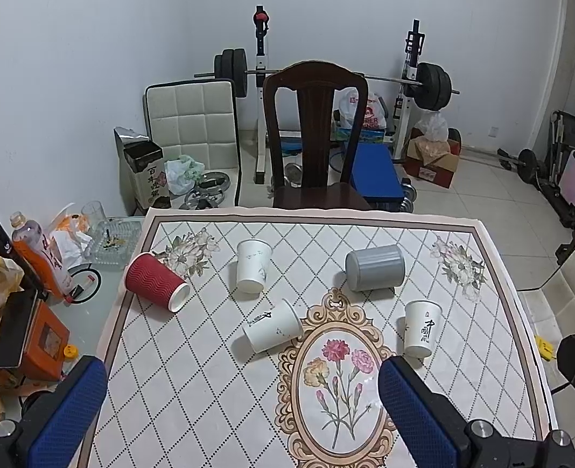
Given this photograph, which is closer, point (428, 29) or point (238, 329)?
point (238, 329)

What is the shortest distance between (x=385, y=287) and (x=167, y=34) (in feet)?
5.050

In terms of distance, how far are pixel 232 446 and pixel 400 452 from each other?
0.790ft

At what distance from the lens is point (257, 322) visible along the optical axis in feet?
1.549

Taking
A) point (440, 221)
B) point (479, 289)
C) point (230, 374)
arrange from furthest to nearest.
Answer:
point (440, 221) > point (479, 289) > point (230, 374)

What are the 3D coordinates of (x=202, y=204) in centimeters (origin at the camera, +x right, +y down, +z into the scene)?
(-30.9, -11.1, 117.4)

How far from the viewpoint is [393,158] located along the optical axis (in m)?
2.114

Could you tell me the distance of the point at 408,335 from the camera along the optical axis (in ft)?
1.568

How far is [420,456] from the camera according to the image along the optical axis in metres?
0.077

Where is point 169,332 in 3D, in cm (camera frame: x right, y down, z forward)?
(-19.2, 16.2, 50.1)

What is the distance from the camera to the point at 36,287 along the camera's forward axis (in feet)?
1.596

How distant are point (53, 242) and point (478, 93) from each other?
269.1 cm

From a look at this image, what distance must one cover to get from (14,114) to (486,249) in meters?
1.080

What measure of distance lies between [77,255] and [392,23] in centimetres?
212.2

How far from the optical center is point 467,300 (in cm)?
57.0

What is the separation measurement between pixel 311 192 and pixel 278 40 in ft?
3.784

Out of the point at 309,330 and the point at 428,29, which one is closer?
the point at 309,330

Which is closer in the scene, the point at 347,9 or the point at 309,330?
the point at 309,330

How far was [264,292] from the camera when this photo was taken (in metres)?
0.570

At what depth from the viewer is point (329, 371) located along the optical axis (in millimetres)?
467

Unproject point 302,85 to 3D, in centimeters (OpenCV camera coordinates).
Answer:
(6.6, -52.4, 109.2)

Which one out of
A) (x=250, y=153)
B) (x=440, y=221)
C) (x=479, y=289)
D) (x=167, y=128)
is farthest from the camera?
(x=250, y=153)

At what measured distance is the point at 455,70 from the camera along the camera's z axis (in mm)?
1931
